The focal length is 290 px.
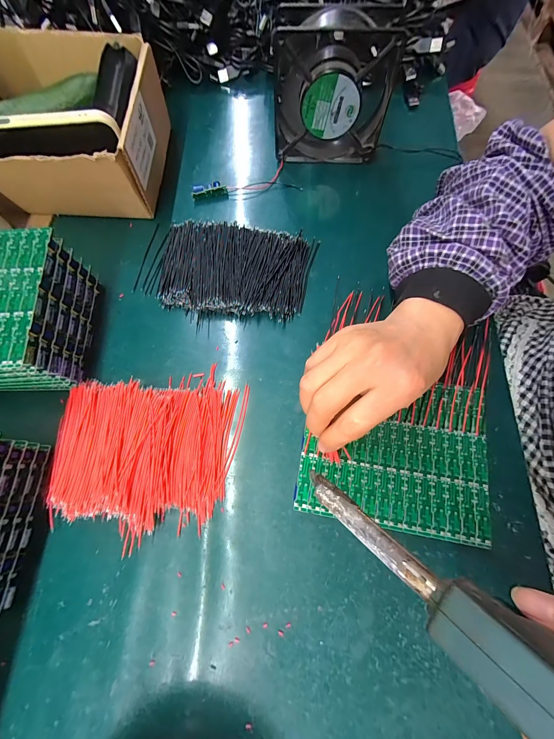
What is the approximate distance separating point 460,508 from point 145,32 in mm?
630

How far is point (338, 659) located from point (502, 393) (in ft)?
0.867

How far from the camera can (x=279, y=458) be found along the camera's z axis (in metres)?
0.262

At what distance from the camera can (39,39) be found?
31.7 cm

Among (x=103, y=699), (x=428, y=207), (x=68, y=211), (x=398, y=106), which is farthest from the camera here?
(x=398, y=106)

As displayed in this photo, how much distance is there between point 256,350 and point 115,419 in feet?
0.466

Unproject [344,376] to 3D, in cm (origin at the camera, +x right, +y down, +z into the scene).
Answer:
(4.6, 0.5, 19.8)

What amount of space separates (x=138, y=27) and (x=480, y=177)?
1.413 ft

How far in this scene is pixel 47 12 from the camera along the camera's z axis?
0.355m

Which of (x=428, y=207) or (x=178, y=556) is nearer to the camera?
(x=178, y=556)

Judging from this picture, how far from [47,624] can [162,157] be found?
0.478m

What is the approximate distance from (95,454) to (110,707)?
17.7cm

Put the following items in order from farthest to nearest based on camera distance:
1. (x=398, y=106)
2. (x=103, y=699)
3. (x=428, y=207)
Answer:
(x=398, y=106)
(x=428, y=207)
(x=103, y=699)

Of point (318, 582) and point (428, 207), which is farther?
point (428, 207)

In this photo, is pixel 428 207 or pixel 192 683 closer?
pixel 192 683

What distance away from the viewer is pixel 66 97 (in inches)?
12.85

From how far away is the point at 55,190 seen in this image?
309mm

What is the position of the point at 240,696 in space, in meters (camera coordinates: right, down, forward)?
(-0.026, 0.235, 0.210)

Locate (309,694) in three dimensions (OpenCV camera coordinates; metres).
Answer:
(0.024, 0.232, 0.208)

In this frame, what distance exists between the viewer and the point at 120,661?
0.218m

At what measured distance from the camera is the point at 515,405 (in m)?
0.304

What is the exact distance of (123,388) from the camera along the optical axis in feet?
0.869

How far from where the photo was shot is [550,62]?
1.434m
